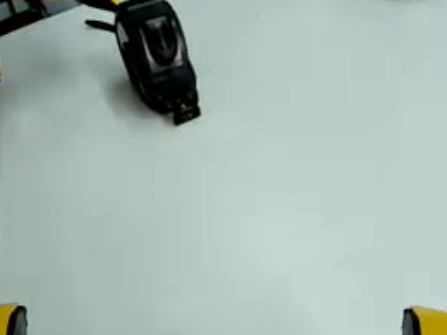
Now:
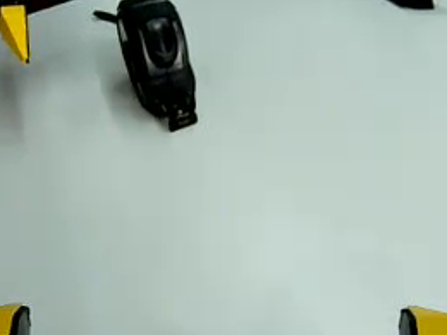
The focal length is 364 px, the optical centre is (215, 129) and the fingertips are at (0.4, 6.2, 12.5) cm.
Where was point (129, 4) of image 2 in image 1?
[124, 7]
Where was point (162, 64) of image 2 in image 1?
[163, 61]
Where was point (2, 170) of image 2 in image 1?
[9, 178]
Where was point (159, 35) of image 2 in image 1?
[159, 32]
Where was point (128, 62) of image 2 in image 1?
[127, 63]
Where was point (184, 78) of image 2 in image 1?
[185, 74]
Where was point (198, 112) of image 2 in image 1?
[201, 106]
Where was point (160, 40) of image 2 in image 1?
[161, 37]
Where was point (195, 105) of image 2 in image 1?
[197, 100]
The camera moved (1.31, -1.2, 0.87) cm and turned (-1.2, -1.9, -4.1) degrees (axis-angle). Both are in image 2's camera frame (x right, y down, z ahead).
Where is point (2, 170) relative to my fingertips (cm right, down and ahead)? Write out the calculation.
In image 1: (9, 178)
Lens distortion: too large to triangulate
Depth ≈ 25.3 cm
Right of the camera ≈ -16.9 cm
Down from the camera ≈ 3.3 cm
From the fingertips = (right, down, depth) − fingertips = (-16.9, 3.3, 25.3) − (0.4, 6.2, 12.5) = (-17.3, -2.9, 12.8) cm
Between the fingers? no
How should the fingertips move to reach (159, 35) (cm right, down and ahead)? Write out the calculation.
In image 1: (159, 32)
Lens distortion: small
Corrected for the turn = (159, 32) rotated by (1.2, 1.9, 4.1) degrees = (178, 21)
Shift in x = 178 − 159 = 19 px
Pixels from centre = 178 − 215 = -37 px
Depth = (focal length × move right − pixels from centre × move ahead) / shift = (364 × 1.31 − (-37) × 0.87) / 19 = (476.84 − (-32.19)) / 19 = 509.03 / 19 = 26.8 cm
Right of the camera ≈ -4.3 cm
Down from the camera ≈ -7.2 cm
From the fingertips = (right, down, depth) − fingertips = (-4.3, -7.2, 26.8) − (0.4, 6.2, 12.5) = (-4.7, -13.4, 14.3) cm
Between the fingers? no
